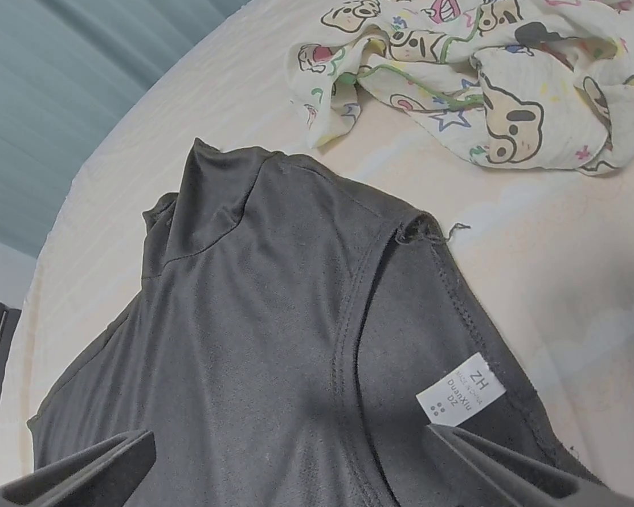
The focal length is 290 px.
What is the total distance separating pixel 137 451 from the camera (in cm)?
6.6

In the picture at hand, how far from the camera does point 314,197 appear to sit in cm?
19.8

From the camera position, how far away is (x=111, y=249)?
38.6 centimetres

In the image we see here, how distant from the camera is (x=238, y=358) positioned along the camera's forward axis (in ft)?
0.573

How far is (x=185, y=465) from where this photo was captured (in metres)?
0.152

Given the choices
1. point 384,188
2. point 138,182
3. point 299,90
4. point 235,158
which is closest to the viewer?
point 384,188

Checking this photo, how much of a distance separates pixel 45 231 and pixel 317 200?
2.512 metres

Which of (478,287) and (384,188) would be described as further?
(384,188)

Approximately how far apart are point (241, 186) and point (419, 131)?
14.4 cm

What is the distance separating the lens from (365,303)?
0.146 metres

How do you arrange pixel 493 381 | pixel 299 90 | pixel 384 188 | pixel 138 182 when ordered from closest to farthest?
pixel 493 381 < pixel 384 188 < pixel 299 90 < pixel 138 182

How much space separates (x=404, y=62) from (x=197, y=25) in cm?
139.6

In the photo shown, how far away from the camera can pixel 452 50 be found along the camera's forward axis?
0.516 feet

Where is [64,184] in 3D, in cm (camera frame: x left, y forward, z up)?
(159.4, 147.8, 48.9)

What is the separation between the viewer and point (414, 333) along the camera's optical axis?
0.133 meters

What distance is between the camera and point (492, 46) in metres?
0.139

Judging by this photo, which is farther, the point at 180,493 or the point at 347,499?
the point at 180,493

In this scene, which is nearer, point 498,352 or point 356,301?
point 498,352

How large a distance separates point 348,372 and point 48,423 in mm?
437

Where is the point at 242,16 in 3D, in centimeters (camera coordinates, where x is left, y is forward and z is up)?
(19.4, 72.1, 69.6)

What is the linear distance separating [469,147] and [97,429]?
375 mm

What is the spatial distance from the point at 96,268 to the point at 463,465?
0.512m

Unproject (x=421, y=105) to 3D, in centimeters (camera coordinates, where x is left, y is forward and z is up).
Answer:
(-7.0, 18.3, 9.7)
